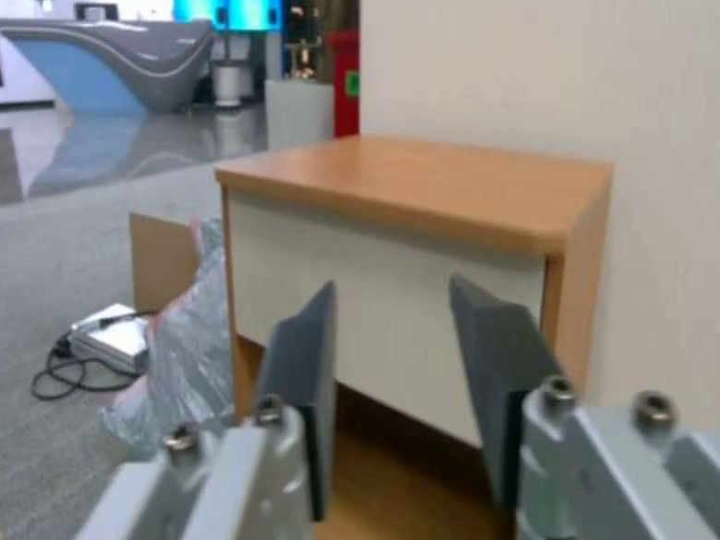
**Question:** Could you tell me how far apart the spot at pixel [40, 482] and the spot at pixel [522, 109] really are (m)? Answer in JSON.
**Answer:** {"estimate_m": 0.927}

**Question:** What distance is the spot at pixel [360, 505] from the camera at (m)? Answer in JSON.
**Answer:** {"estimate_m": 0.661}

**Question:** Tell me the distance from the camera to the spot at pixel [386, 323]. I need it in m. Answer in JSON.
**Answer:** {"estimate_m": 0.467}

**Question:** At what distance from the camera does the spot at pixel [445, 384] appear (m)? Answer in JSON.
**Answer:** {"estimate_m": 0.446}

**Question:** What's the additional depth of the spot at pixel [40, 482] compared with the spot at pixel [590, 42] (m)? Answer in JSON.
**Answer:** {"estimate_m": 0.147}

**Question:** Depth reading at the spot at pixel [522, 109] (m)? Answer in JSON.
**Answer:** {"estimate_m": 0.684}

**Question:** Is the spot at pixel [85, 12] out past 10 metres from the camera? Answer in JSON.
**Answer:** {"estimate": false}

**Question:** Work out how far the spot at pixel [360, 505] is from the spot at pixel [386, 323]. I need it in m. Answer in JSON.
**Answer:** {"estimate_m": 0.295}

